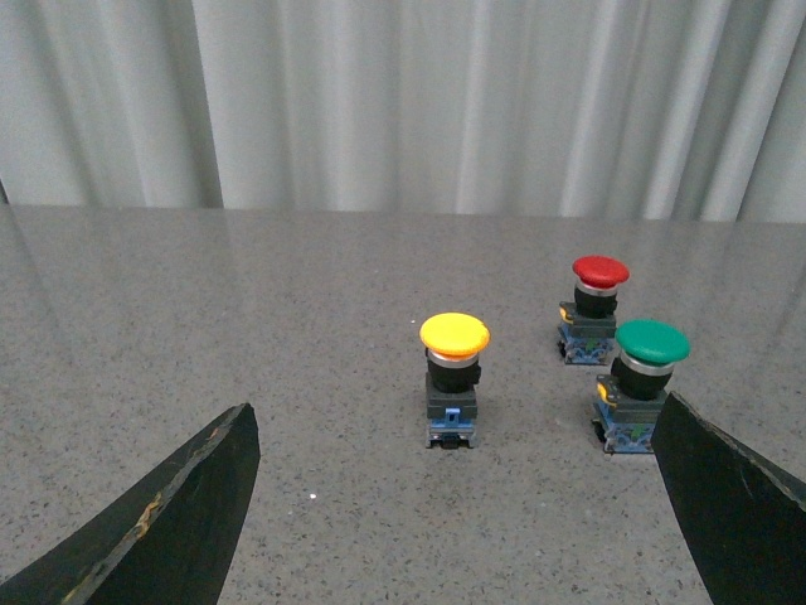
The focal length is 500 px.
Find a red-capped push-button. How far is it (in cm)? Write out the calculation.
Pixel: (600, 271)
Edges: (574, 272), (629, 272)
Span in pixels = 629 - 574 = 55 px
Real span ≈ 3.6 cm
Depth = focal length × real span / span in pixels = 500 × 3.6 / 55 = 32.7 cm
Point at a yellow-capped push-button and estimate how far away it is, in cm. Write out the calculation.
Pixel: (451, 334)
Edges: (421, 335), (489, 335)
Span in pixels = 489 - 421 = 68 px
Real span ≈ 3.7 cm
Depth = focal length × real span / span in pixels = 500 × 3.7 / 68 = 27.2 cm
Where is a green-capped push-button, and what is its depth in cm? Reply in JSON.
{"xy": [650, 340], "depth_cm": 27.3}
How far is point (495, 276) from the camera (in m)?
0.51
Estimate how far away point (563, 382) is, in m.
0.36
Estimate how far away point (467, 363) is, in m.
0.28
